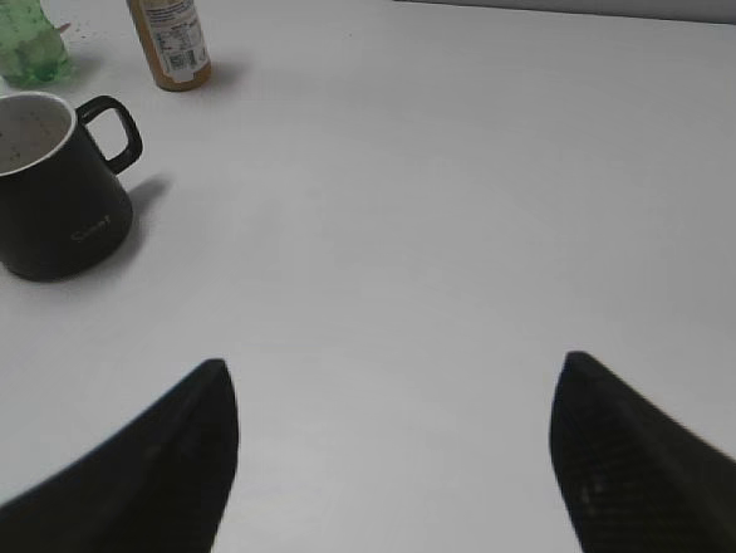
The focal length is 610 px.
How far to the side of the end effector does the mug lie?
left 19.4cm
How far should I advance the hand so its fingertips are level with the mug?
~26.1cm
